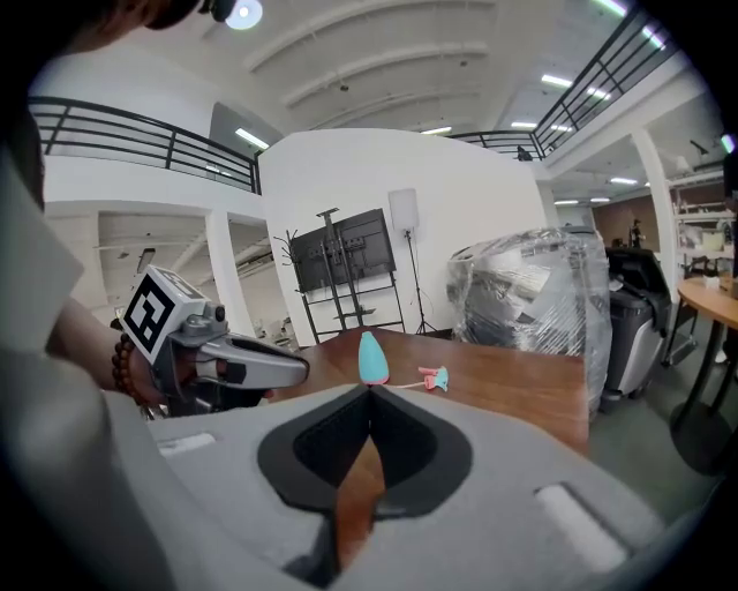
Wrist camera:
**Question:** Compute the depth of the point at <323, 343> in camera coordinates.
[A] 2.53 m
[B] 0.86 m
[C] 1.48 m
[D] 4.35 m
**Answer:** [B] 0.86 m

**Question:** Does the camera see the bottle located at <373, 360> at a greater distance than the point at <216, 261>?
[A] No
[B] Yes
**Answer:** [A] No

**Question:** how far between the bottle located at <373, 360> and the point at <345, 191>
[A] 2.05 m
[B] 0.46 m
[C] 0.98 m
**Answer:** [A] 2.05 m

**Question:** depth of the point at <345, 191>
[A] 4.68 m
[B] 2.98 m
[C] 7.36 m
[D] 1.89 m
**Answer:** [D] 1.89 m

